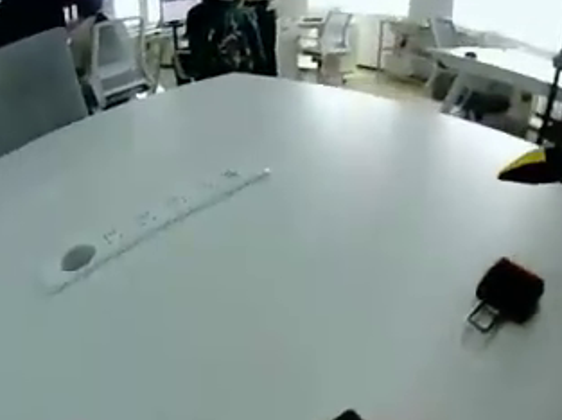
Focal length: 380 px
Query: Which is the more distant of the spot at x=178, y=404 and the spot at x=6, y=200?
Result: the spot at x=6, y=200
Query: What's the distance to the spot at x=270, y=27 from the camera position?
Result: 125.2 inches
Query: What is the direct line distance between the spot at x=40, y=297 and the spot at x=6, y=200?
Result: 11.6 inches
